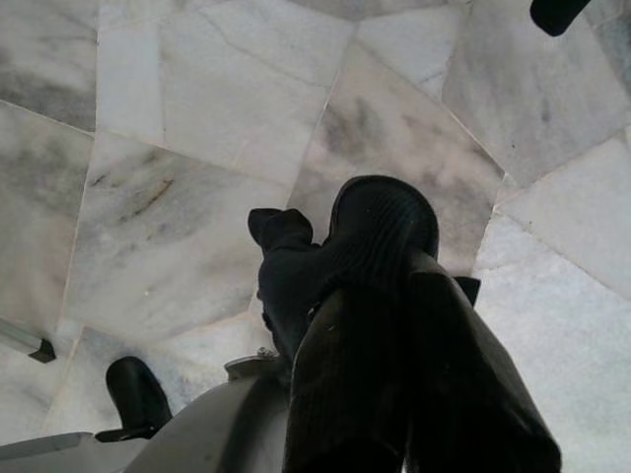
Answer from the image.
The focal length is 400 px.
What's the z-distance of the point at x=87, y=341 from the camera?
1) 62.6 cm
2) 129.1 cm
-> 1
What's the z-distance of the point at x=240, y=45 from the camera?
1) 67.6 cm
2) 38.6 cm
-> 1
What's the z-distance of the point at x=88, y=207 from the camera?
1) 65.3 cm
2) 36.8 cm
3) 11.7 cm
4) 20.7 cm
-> 1
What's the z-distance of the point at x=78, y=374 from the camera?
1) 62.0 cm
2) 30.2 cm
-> 1
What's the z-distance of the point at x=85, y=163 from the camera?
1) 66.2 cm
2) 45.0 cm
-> 1
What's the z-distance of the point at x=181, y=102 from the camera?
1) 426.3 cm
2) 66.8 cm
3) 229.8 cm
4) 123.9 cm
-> 2
